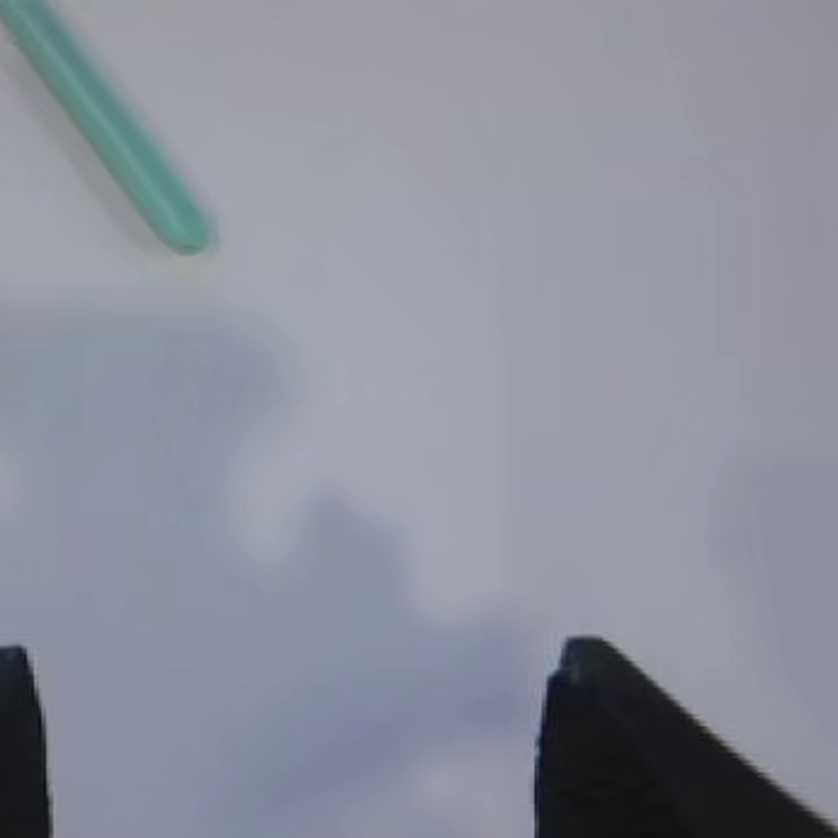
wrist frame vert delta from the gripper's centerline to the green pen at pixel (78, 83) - up 2.7cm
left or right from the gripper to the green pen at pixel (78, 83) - left
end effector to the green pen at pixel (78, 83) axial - 21.9cm
